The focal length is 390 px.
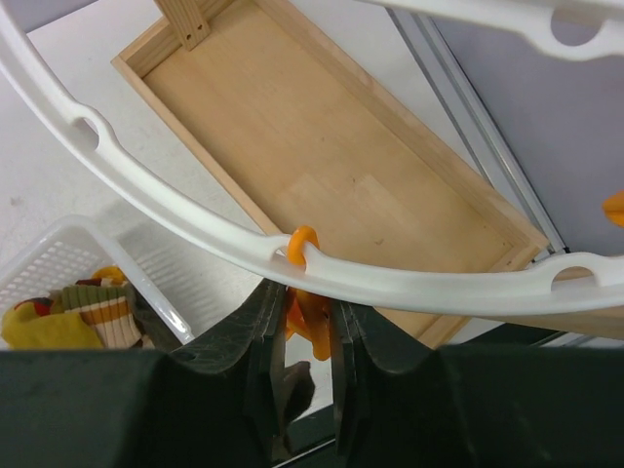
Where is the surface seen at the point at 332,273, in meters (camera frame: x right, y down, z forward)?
(0.007, 0.012, 0.111)

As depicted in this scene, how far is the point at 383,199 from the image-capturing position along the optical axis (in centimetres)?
51.5

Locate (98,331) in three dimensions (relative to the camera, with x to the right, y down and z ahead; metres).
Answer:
(-0.251, 0.117, 0.453)

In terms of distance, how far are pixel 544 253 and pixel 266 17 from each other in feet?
1.711

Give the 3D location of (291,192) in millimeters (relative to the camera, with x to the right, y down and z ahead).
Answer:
(-26, -55, 526)

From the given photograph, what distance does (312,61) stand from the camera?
55.7 cm

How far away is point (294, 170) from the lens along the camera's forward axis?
532 mm

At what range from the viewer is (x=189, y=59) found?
574mm

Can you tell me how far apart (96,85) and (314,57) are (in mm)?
339

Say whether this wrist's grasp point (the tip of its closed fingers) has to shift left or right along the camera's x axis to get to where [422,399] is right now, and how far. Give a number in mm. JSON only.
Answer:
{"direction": "right", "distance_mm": 16}

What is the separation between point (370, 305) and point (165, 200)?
6.8cm

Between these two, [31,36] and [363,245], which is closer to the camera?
[363,245]

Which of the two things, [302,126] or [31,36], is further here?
[31,36]

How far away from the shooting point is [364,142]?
53.0 centimetres

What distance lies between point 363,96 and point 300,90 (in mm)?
92

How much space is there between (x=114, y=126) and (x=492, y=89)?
55.3 centimetres

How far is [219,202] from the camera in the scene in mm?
538

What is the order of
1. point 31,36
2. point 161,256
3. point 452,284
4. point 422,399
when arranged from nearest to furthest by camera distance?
point 422,399 < point 452,284 < point 161,256 < point 31,36

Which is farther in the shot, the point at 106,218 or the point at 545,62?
the point at 106,218

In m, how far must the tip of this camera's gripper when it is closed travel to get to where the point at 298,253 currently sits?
0.039

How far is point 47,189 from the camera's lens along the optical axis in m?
0.563

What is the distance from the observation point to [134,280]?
0.420 m

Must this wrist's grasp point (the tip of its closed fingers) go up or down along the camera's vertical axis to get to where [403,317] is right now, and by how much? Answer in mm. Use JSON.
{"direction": "down", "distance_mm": 89}

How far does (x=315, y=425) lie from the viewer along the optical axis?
0.484 metres

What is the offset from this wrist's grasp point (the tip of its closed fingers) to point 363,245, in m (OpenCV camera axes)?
(0.073, -0.002, 0.358)

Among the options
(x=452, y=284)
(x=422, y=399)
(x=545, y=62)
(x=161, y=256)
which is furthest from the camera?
(x=161, y=256)

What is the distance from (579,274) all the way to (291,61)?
21.08 inches
